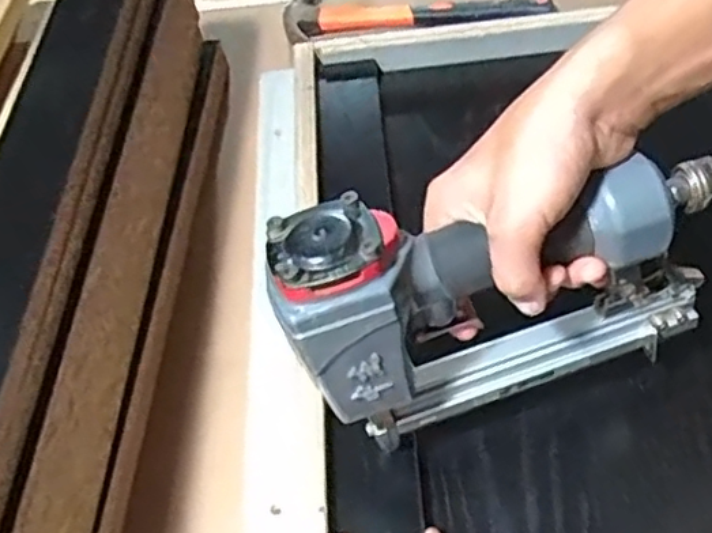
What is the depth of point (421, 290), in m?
0.38
